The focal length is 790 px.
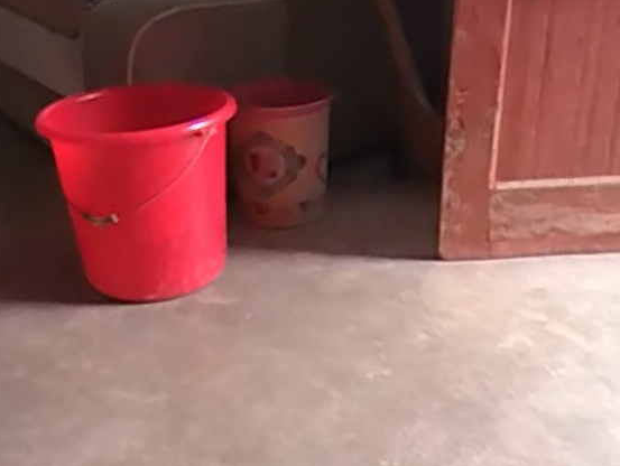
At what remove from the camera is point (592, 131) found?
1573 millimetres

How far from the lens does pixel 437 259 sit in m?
1.64

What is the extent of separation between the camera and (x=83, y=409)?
1214 mm

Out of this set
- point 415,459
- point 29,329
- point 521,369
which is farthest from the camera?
point 29,329

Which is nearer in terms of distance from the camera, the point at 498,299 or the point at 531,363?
the point at 531,363

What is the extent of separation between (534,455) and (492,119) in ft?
2.23

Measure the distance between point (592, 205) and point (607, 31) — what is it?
13.70 inches

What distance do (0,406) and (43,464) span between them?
0.18 meters

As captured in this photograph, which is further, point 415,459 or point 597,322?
point 597,322

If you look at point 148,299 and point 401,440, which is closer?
point 401,440

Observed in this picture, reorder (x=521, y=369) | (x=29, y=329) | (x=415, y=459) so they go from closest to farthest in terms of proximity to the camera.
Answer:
1. (x=415, y=459)
2. (x=521, y=369)
3. (x=29, y=329)

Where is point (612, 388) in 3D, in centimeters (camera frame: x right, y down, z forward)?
(46.6, 23.9, 123.9)

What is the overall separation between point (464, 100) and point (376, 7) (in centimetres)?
76.3

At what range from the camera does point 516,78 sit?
4.957 ft

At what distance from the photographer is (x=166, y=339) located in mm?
1393

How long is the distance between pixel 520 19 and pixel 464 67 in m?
0.13

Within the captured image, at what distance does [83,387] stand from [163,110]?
1.830ft

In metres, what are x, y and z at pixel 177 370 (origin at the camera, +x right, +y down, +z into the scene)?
(-0.218, 0.227, 1.301)

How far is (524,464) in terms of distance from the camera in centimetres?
108.3

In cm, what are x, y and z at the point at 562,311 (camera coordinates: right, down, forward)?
(45.4, 14.2, 144.7)

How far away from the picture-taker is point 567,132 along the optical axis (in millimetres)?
1570

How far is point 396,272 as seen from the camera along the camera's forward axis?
1606 millimetres

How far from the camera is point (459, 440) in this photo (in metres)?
1.13
